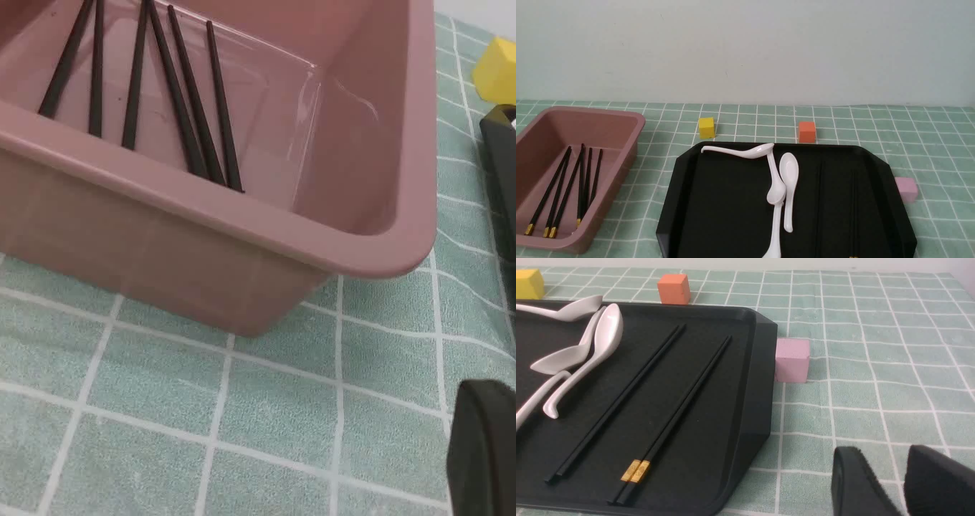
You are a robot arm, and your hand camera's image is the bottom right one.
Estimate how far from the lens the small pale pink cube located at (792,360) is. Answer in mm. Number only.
324
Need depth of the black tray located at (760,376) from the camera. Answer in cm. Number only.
30.6
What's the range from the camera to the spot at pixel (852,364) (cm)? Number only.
36.7
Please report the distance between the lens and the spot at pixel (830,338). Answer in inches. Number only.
16.0
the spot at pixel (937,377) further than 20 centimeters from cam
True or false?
true
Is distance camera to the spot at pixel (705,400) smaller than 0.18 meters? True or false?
false
